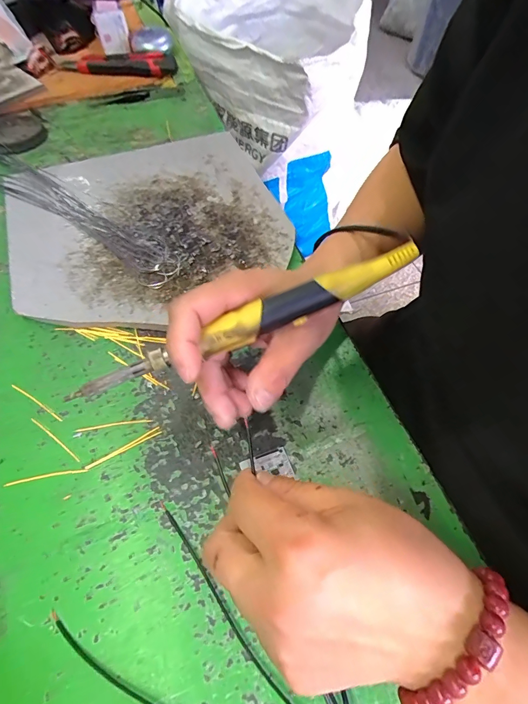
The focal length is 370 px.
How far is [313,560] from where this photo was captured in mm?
143

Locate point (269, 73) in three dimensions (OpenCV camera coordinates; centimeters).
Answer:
(0.7, -37.5, 50.5)

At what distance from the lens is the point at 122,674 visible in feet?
0.645

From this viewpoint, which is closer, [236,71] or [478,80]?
[478,80]

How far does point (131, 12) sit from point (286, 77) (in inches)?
12.46

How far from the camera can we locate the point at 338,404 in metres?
0.279

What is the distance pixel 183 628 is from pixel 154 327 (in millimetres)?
206

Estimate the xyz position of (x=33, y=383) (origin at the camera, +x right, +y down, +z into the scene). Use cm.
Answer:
(-17.7, 2.4, 28.7)

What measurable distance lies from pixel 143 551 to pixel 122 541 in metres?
0.015

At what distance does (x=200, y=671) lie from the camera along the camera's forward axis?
0.197 metres

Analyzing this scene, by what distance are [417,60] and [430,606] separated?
2.739m

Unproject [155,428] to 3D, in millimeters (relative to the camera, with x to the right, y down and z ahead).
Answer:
(-78, 55, 267)

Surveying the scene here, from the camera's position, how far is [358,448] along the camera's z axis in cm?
26.0

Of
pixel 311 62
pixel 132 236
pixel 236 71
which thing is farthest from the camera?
pixel 236 71

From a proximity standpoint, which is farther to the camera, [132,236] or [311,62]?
[311,62]

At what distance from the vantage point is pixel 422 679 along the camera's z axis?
5.70 inches

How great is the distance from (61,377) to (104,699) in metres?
0.202

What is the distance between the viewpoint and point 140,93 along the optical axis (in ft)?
1.682

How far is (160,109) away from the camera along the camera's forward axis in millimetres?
498

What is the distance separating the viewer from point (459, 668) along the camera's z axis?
5.41 inches

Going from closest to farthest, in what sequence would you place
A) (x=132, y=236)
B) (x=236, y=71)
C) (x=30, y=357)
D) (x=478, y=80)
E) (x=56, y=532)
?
(x=478, y=80) → (x=56, y=532) → (x=30, y=357) → (x=132, y=236) → (x=236, y=71)

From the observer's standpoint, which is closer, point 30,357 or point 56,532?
point 56,532

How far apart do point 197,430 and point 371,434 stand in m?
0.124
